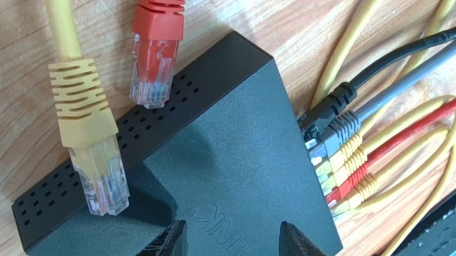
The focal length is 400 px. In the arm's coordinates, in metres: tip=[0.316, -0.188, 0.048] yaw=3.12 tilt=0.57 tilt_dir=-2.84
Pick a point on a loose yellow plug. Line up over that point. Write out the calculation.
Loose yellow plug: at (97, 165)
Going straight down, the gripper lands at: (212, 208)
Offset right in the picture ≈ -0.039 m
Offset up in the picture ≈ 0.042 m
Picture right, in the arm's axes = (cos(yaw), sin(yaw)) = (cos(3.12), sin(3.12)) = (-1.000, 0.022)
Picture up, in the arm's axes = (-sin(yaw), cos(yaw)) = (-0.022, -1.000)
Move = offset right × picture right + offset up × picture up = -0.039 × (-1.000, 0.022) + 0.042 × (-0.022, -1.000) = (0.038, -0.043) m
Goal = tip + move = (0.316, -0.188) + (0.038, -0.043) = (0.354, -0.231) m
Length of the move = √(0.038² + (-0.043)²) = 0.057 m
Lined up to begin with (within 0.02 m)? 0.057 ≥ 0.02, so no
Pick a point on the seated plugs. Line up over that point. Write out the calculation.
Seated plugs: at (335, 155)
Going straight down, the gripper lands at: (212, 208)
Offset right in the picture ≈ 0.073 m
Offset up in the picture ≈ -0.007 m (measured in the arm's xy plane; from this camera angle, the point appears above the landing spot)
Picture right, in the arm's axes = (cos(yaw), sin(yaw)) = (cos(3.12), sin(3.12)) = (-1.000, 0.022)
Picture up, in the arm's axes = (-sin(yaw), cos(yaw)) = (-0.022, -1.000)
Move = offset right × picture right + offset up × picture up = 0.073 × (-1.000, 0.022) + (-0.007) × (-0.022, -1.000) = (-0.073, 0.009) m
Goal = tip + move = (0.316, -0.188) + (-0.073, 0.009) = (0.243, -0.179) m
Length of the move = √((-0.073)² + 0.009²) = 0.074 m
Lined up to begin with (within 0.02 m)? 0.074 ≥ 0.02, so no
